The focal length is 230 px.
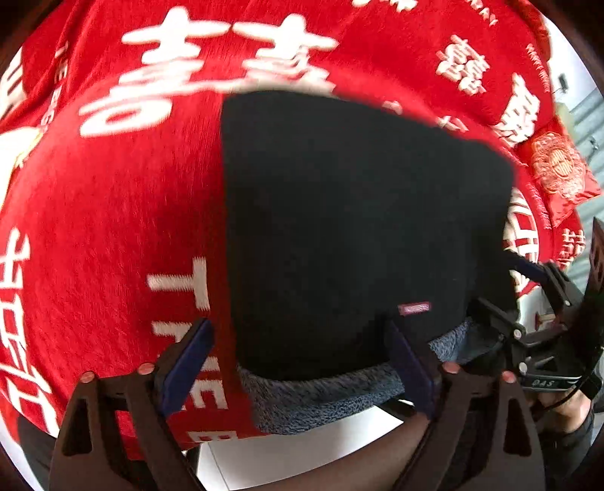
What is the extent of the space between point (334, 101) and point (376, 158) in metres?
0.05

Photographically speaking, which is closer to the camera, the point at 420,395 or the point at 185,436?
the point at 420,395

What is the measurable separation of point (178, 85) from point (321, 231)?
0.845 ft

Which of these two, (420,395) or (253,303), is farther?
(253,303)

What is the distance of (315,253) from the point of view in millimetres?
112

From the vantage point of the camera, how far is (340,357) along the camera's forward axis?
0.10 metres

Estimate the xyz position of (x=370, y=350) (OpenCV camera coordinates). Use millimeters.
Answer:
(38, 47, 108)

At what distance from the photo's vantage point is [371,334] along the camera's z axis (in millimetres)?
110

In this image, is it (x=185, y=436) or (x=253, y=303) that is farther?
(x=185, y=436)

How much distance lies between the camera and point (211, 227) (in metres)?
0.15

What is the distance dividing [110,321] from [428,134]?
272mm

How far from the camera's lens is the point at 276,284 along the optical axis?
0.356 feet

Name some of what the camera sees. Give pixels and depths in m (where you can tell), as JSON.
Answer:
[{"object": "red blanket", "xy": [113, 227], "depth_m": 0.127}, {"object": "red embroidered cushion", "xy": [558, 170]}, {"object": "small pink label", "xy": [414, 307], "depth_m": 0.118}, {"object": "black pants", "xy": [346, 227], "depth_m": 0.116}]

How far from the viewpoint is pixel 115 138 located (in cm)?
14.8

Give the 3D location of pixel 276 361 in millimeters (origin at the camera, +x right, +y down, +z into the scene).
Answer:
(-9, 48, 100)

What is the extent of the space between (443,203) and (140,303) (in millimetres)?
213

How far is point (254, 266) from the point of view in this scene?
0.11 meters

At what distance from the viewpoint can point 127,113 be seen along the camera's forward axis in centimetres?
16.2
